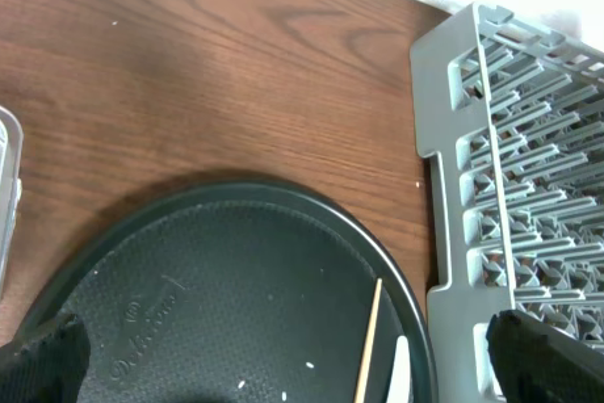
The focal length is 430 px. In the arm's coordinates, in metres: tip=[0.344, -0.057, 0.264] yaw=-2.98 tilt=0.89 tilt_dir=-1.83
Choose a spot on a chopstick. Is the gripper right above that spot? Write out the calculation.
Chopstick: pixel (376, 298)
Where the gripper would land: (130, 329)
Offset right in the picture ≈ 0.227 m
Offset up in the picture ≈ 0.031 m
Picture right, in the arm's axes = (cos(yaw), sin(yaw)) = (cos(-2.98), sin(-2.98)) = (-0.987, -0.161)
Picture up, in the arm's axes = (-sin(yaw), cos(yaw)) = (0.161, -0.987)
Move = offset right * picture right + offset up * picture up = 0.227 * (-0.987, -0.161) + 0.031 * (0.161, -0.987) = (-0.219, -0.067) m
New position = tip + move = (0.344, -0.057) + (-0.219, -0.067) = (0.125, -0.124) m
Distance to move = sqrt((-0.219)^2 + (-0.067)^2) = 0.229 m
Lined up (within 0.02 m)? 0.229 >= 0.02, so no
